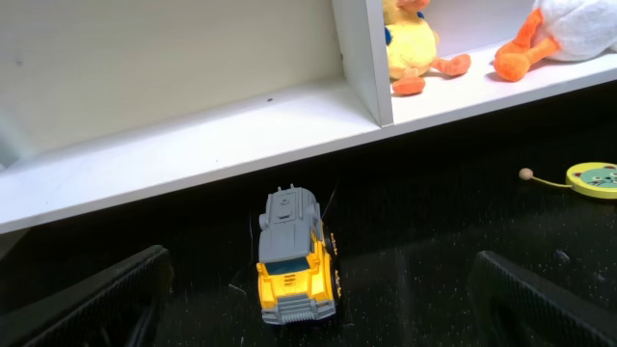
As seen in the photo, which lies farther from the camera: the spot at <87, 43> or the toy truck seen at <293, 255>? The spot at <87, 43>.
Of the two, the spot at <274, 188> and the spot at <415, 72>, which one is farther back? The spot at <274, 188>.
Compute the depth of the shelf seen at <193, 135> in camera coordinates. 38.7 cm.
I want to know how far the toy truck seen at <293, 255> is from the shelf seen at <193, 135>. 23.4 cm.
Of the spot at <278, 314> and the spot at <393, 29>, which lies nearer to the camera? The spot at <278, 314>.
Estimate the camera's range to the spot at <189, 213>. 42.3 cm.
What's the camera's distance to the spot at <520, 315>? 7.5 cm.
